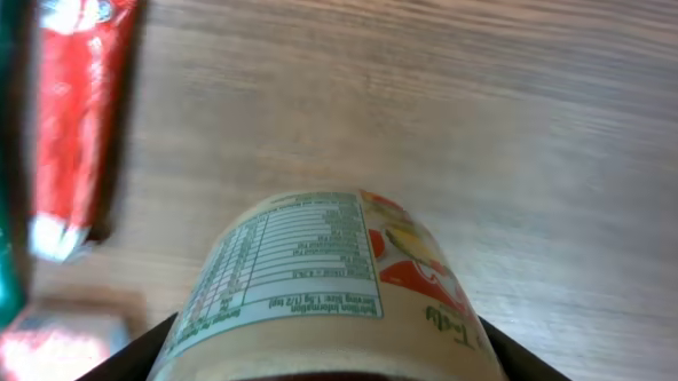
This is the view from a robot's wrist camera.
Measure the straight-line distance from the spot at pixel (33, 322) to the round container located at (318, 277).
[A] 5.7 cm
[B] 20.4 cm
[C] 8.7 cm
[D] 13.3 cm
B
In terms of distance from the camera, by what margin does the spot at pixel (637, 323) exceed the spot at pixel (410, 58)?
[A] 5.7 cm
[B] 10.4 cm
A
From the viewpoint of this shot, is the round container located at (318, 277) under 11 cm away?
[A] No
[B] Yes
B
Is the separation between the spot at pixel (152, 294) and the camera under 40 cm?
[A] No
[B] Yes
B
